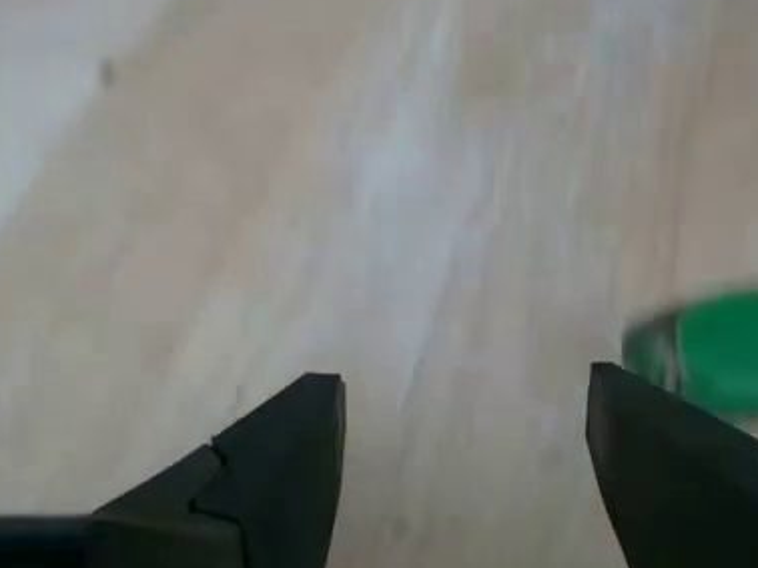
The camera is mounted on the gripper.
Aligning the TCP with the green bottle at (750, 350) requires a shift to the right.
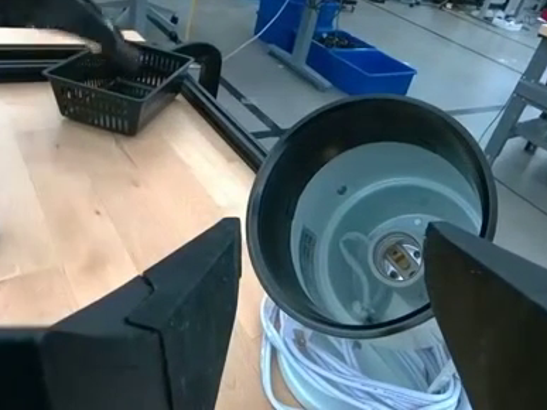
Aligning the TCP with the white cup at (375, 219) requires a shift to the right.
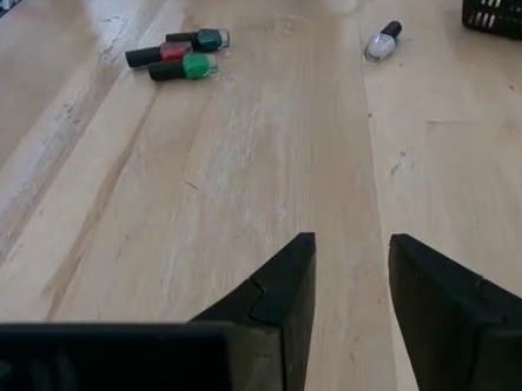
Aligning the TCP with the pale bottle at (382, 41) requires a shift to the right.
